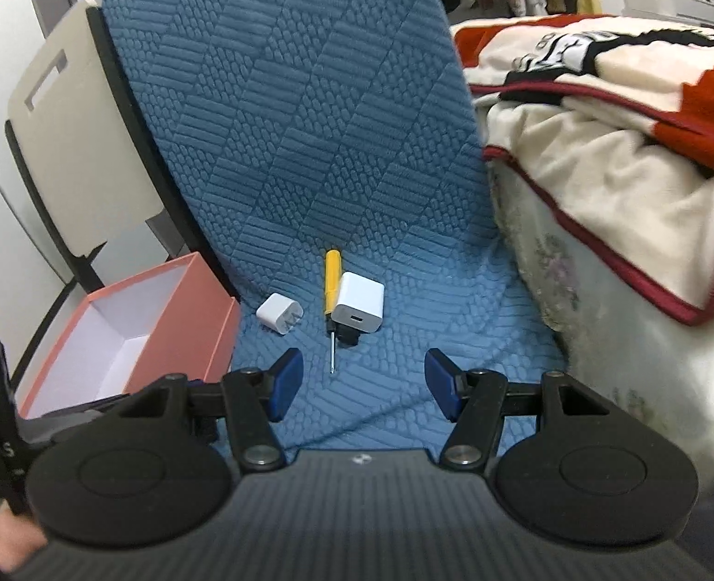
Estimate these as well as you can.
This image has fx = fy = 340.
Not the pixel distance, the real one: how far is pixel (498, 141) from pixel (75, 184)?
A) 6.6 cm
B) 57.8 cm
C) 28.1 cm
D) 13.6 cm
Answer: B) 57.8 cm
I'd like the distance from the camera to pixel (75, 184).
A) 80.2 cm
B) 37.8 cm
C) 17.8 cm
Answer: B) 37.8 cm
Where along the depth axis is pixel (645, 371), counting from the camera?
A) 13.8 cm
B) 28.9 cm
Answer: A) 13.8 cm
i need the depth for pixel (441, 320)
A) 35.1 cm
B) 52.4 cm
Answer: A) 35.1 cm
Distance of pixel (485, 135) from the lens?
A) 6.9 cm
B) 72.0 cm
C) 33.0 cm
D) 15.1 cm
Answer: C) 33.0 cm
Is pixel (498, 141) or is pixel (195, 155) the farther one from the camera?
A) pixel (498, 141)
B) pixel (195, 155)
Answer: B) pixel (195, 155)
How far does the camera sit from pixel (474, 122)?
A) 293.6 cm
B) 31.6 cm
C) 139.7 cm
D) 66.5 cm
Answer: B) 31.6 cm
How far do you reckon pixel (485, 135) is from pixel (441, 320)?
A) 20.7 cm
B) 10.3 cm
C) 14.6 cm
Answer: A) 20.7 cm
